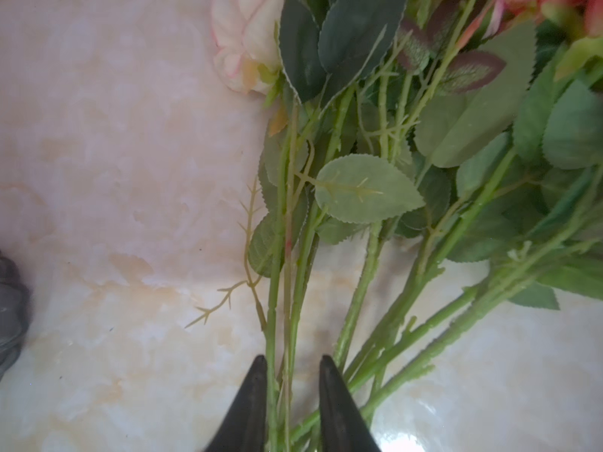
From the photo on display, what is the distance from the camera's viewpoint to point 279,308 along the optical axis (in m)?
0.152

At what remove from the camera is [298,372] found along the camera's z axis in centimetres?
16.0

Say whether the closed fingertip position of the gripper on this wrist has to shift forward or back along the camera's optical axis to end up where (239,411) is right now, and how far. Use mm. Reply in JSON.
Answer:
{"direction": "back", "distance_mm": 27}

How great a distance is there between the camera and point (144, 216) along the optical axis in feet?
0.535

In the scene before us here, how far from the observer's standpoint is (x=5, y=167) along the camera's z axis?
16.1cm

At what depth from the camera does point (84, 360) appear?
0.153 metres

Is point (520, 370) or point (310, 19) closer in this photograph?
point (310, 19)

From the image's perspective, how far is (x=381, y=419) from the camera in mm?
160

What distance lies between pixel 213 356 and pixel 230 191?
0.099 metres

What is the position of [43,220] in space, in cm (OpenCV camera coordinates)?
(-16.9, -0.3, 15.9)

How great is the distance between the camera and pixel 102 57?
17.2 cm

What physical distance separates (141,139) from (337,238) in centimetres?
14.5

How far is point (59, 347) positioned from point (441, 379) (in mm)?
242

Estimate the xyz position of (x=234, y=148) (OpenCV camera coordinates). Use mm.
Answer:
(-46, -49, 171)

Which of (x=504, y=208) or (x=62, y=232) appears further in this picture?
(x=62, y=232)

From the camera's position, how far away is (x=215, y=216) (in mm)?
166

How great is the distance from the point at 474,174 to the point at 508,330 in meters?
0.103

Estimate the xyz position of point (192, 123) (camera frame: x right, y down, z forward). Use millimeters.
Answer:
(-75, -65, 171)

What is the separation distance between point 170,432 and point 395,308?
0.154m

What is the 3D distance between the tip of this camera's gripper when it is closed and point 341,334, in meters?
0.051

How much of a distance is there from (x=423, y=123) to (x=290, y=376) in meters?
0.153

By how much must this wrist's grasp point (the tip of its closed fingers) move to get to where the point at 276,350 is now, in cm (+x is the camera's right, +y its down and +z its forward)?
(-1.1, 2.0, 5.9)

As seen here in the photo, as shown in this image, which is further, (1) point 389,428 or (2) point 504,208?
(1) point 389,428

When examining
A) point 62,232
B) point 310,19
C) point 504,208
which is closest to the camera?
point 310,19

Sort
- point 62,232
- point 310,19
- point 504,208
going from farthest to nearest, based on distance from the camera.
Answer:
point 62,232 → point 504,208 → point 310,19

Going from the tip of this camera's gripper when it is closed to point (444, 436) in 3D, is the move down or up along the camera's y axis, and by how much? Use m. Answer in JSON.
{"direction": "down", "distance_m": 0.072}

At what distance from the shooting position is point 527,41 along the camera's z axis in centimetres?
12.5
